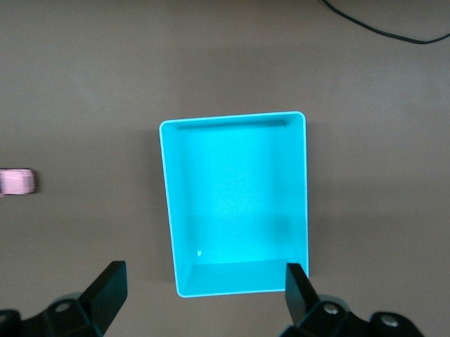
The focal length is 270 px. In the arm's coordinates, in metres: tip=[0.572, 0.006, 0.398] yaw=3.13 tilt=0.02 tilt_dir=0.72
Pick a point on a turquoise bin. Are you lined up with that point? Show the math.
Turquoise bin: at (235, 168)
Going straight down, the gripper lands at: (221, 174)
Gap right in the image ≈ 0.027 m
Gap up in the image ≈ 0.010 m
Image right, in the arm's axes = (cos(yaw), sin(yaw)) = (cos(3.13), sin(3.13)) = (-1.000, 0.012)
Image up, in the arm's axes = (-sin(yaw), cos(yaw)) = (-0.012, -1.000)
Move = gap right * image right + gap up * image up = 0.027 * (-1.000, 0.012) + 0.010 * (-0.012, -1.000) = (-0.027, -0.010) m
Target = tip + move = (0.572, 0.006) + (-0.027, -0.010) = (0.545, -0.004) m
Distance to move = sqrt((-0.027)^2 + (-0.010)^2) = 0.029 m
Lined up (within 0.02 m)? 0.029 >= 0.02, so no
